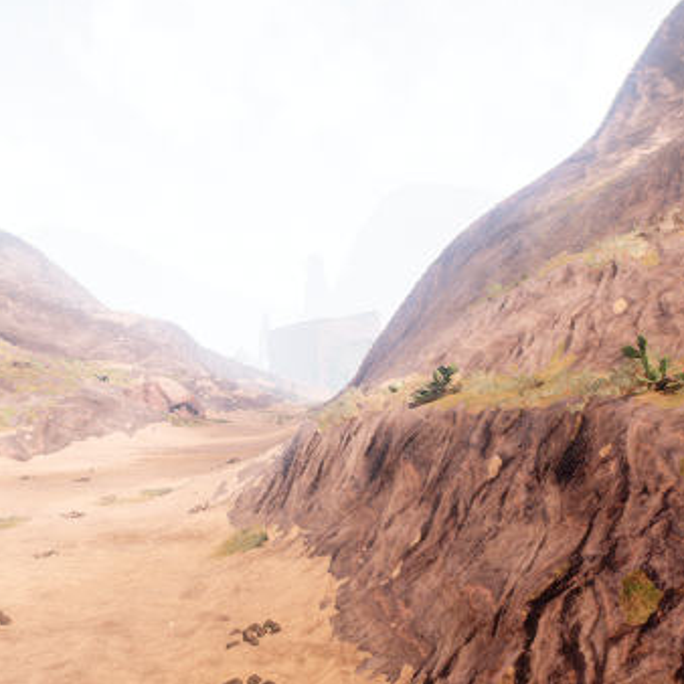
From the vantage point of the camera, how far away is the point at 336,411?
11.8 m

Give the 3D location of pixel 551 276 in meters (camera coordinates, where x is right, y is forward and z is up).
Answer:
(4.01, 13.40, 1.19)

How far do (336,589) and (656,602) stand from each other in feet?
12.6

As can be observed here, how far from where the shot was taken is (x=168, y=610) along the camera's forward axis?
7.90 metres

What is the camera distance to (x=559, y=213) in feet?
68.5

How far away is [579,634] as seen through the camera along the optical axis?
175 inches

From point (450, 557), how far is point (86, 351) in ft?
178

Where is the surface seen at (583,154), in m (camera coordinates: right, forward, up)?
(11.59, 34.35, 8.87)

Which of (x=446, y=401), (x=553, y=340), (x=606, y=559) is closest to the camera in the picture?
(x=606, y=559)

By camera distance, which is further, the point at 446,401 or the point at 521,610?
the point at 446,401

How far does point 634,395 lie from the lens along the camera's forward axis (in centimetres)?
652

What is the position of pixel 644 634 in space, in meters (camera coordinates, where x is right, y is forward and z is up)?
(1.89, 4.14, -1.87)

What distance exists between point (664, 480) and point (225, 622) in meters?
4.82

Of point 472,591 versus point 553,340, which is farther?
point 553,340

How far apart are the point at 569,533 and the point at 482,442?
8.23 ft

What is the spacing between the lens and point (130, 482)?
1940cm

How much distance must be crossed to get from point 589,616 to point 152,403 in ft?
124

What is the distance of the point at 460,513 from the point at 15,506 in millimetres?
13739

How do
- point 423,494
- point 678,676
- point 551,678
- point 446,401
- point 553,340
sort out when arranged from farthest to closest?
point 553,340 → point 446,401 → point 423,494 → point 551,678 → point 678,676

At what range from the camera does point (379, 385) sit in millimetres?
14292

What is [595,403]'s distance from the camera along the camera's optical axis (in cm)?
679

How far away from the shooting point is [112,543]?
11.8m

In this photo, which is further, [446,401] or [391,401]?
[391,401]
